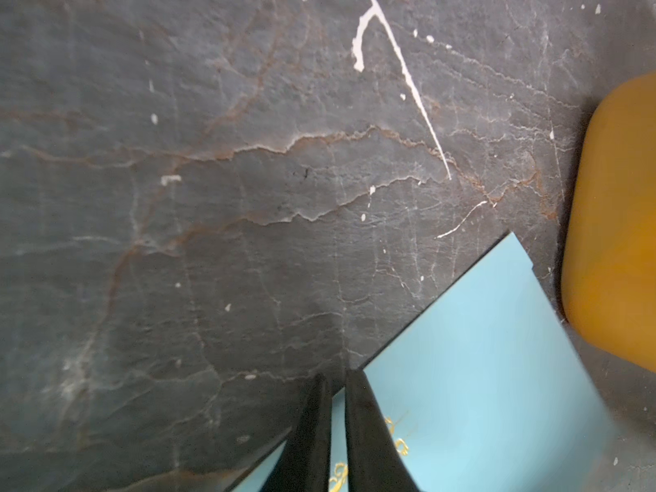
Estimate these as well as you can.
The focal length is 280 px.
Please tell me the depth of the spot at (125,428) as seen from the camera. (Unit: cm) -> 7.6 cm.
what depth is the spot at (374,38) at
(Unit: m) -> 0.092 m.
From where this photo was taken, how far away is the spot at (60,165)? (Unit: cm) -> 6.5 cm.
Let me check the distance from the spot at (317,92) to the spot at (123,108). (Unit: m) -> 0.052 m.
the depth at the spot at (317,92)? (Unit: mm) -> 87 mm.
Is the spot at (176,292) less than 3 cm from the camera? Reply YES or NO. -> NO.
